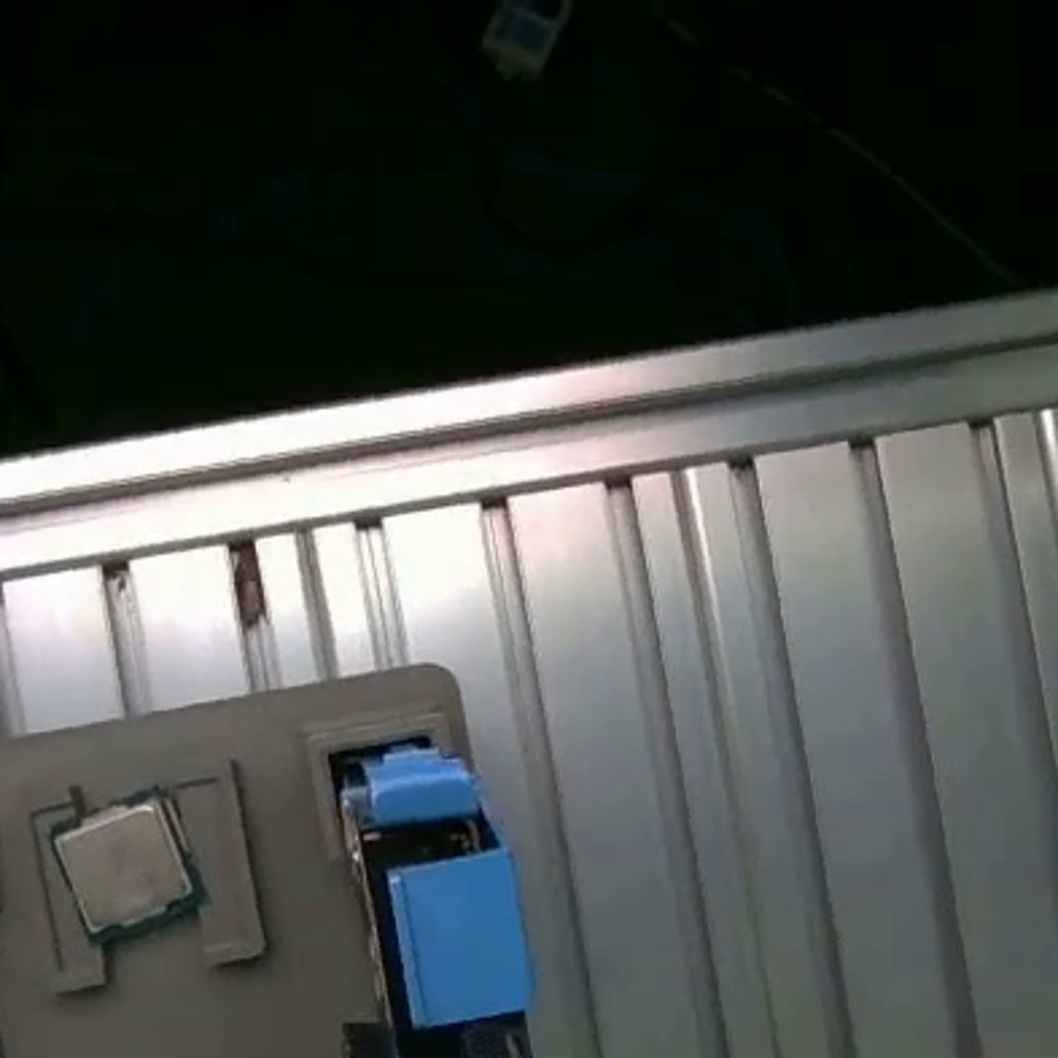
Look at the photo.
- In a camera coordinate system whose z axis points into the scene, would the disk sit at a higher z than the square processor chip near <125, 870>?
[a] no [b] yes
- a
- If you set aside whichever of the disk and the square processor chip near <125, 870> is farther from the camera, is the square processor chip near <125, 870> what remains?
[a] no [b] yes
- a
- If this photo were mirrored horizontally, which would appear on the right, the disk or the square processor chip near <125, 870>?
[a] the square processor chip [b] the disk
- a
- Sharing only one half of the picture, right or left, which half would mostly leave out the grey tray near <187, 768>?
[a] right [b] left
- a
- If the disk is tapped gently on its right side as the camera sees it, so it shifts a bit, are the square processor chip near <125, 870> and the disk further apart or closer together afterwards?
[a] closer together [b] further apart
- a
